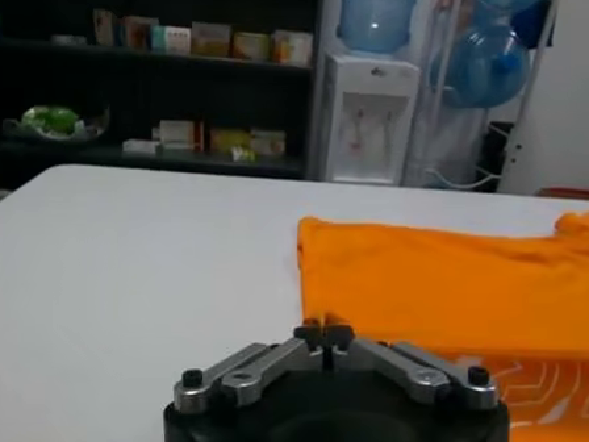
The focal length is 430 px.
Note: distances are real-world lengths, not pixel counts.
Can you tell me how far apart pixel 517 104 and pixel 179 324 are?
6.697ft

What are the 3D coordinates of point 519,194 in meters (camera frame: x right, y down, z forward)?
(1.123, -0.134, 2.127)

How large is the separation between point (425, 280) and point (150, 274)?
0.823 ft

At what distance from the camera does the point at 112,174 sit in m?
0.584

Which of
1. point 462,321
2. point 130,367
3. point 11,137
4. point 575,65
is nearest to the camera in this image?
point 130,367

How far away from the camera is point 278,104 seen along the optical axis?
1.861 meters

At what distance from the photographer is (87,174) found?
57.7cm

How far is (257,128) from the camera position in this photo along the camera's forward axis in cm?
187.8

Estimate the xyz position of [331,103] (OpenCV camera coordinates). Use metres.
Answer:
(0.134, -0.421, 1.554)

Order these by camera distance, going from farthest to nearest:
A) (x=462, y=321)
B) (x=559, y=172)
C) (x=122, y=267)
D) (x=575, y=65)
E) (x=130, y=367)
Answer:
1. (x=559, y=172)
2. (x=575, y=65)
3. (x=122, y=267)
4. (x=462, y=321)
5. (x=130, y=367)

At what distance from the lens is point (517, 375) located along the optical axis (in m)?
0.294

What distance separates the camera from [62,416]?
0.804ft

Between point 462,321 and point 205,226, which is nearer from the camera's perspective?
point 462,321

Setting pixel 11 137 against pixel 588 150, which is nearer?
pixel 11 137

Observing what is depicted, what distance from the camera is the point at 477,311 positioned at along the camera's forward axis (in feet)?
1.198

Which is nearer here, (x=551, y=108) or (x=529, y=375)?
(x=529, y=375)

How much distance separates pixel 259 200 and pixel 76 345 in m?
0.292

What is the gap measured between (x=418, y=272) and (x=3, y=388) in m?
0.338

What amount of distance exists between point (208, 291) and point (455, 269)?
24.1 cm

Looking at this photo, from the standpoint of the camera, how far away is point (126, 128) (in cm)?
187.0

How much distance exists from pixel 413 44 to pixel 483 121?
49.1 centimetres

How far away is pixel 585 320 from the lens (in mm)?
362

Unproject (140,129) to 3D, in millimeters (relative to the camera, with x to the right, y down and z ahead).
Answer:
(-667, -393, 1875)
